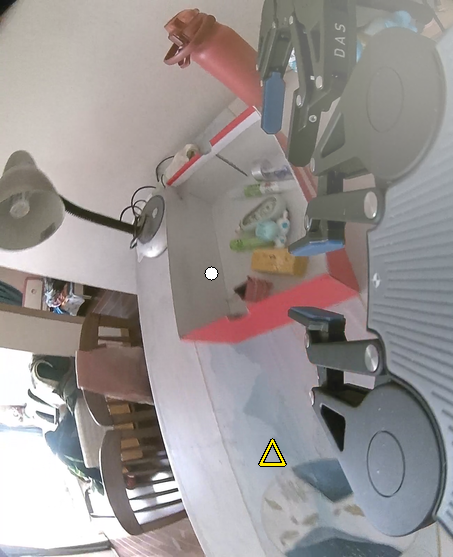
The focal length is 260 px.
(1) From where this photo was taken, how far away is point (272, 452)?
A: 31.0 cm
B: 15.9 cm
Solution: A
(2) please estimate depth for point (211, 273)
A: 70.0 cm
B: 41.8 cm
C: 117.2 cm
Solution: B
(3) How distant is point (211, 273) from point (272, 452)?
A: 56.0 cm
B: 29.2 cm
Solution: B
